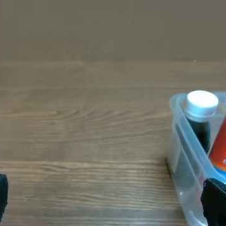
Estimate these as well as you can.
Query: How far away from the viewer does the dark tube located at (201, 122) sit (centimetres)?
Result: 20.6
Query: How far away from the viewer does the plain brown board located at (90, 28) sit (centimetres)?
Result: 53.0
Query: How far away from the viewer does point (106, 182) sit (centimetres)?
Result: 25.8
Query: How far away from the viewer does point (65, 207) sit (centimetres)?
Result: 22.9
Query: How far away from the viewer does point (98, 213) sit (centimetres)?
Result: 22.5
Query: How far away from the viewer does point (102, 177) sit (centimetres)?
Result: 26.3
